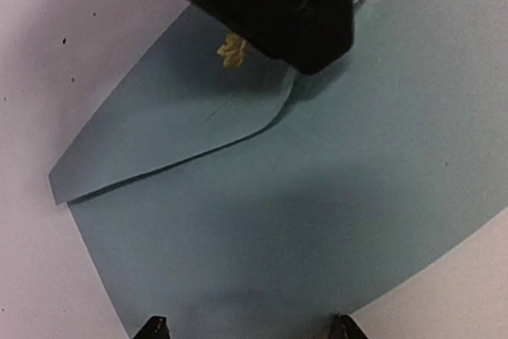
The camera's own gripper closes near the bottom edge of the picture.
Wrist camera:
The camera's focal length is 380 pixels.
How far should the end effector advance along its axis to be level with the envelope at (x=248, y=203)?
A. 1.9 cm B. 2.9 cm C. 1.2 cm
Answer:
B
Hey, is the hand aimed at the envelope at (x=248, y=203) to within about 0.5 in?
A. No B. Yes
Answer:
A
